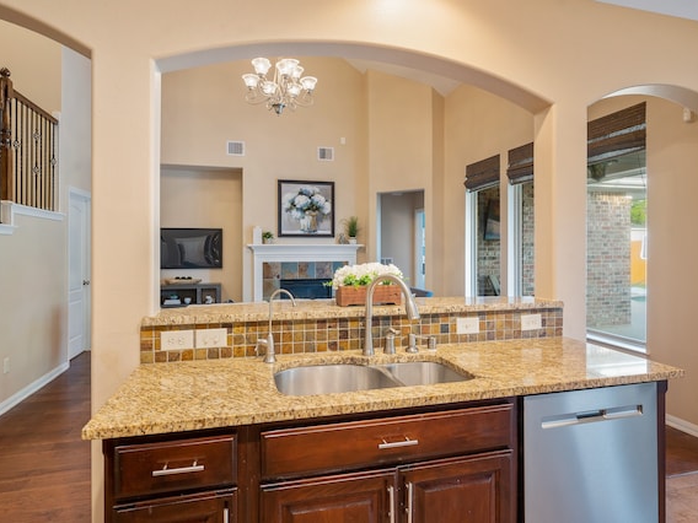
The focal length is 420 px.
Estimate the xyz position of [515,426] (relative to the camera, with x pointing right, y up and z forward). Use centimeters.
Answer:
(61, -61, 156)

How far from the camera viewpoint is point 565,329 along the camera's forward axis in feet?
7.86

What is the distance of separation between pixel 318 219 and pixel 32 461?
4921 mm

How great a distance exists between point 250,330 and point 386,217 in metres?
6.18

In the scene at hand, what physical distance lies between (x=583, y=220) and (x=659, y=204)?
1573 millimetres

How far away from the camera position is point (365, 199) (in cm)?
703

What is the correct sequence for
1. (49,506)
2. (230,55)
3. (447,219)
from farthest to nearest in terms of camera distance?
(447,219)
(49,506)
(230,55)

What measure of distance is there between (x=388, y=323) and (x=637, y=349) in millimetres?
2856

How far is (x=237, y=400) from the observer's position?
1377 millimetres

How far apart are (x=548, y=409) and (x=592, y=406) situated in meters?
0.20

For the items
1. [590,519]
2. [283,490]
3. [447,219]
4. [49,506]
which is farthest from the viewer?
[447,219]

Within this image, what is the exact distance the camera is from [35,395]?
4185mm

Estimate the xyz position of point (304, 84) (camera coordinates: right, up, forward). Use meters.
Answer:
(-0.52, 2.05, 4.88)

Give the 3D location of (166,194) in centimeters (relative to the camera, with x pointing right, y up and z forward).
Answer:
(-295, 108, 682)

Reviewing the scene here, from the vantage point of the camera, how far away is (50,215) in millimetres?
4727

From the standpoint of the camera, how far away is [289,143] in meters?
6.96

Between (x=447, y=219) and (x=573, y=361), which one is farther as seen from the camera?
(x=447, y=219)

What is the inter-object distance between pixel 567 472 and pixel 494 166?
13.5 ft

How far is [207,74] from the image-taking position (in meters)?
6.73

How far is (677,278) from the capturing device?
3.30m

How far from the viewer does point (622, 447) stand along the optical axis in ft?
5.44

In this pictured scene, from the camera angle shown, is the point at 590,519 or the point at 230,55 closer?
the point at 590,519

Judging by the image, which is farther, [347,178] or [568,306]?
[347,178]
